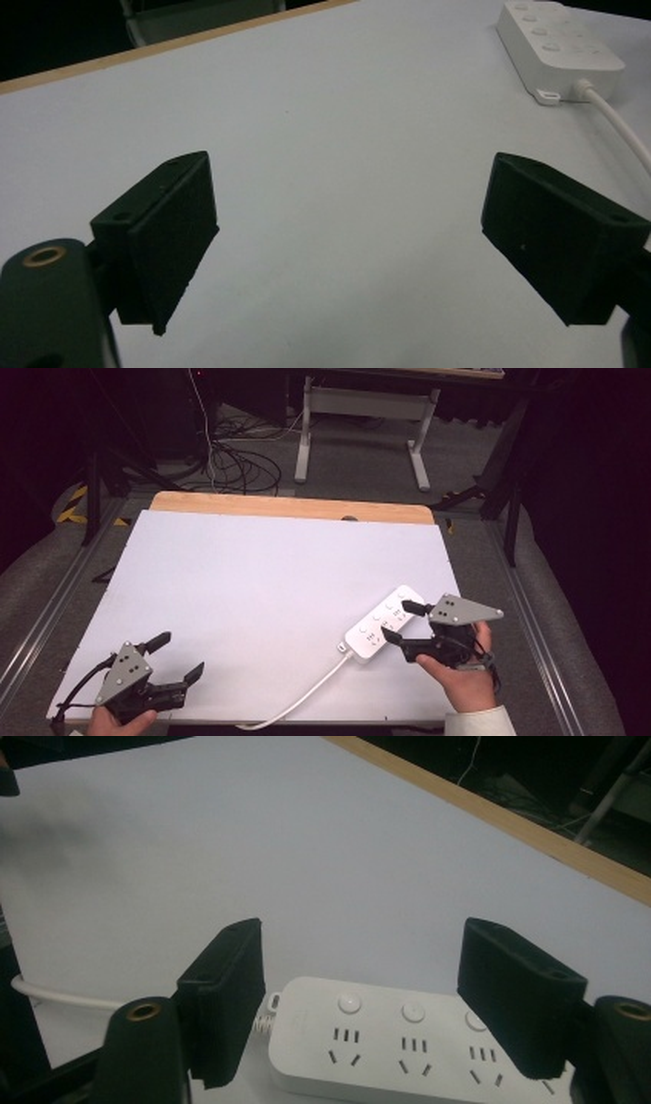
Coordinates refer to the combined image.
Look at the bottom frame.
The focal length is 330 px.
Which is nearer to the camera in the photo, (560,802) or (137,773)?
(137,773)

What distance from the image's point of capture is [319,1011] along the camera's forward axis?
0.705 ft

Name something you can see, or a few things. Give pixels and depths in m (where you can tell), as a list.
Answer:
- cord (62, 996)
- power strip (400, 1043): 0.203 m

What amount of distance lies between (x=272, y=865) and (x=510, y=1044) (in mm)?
308

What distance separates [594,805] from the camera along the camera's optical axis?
139.6cm

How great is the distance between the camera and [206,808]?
16.77 inches

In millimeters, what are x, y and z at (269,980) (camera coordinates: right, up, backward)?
(-44, -48, -264)

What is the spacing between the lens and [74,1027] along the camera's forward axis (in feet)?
0.752

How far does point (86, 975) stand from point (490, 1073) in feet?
0.958

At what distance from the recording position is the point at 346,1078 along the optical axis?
0.616ft

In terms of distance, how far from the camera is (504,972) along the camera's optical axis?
8.3cm

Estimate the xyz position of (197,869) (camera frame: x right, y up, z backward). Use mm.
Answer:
(-133, 53, -347)

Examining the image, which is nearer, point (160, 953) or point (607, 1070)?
point (607, 1070)

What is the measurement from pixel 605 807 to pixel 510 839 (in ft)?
4.256

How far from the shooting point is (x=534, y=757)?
147.6 centimetres

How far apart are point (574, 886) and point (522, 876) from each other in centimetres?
5.5

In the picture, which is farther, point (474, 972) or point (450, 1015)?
point (450, 1015)

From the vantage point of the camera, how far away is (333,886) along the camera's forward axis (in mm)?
340
